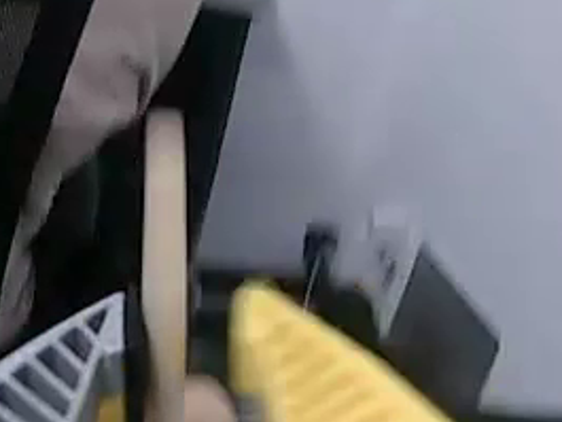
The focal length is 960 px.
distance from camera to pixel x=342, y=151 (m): 1.61
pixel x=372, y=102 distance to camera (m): 1.58
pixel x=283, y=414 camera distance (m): 0.11
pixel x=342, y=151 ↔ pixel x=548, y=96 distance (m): 0.51
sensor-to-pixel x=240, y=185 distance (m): 1.65
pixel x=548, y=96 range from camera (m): 1.15
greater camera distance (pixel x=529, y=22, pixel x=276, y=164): pixel x=276, y=164
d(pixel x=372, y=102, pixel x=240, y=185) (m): 0.27
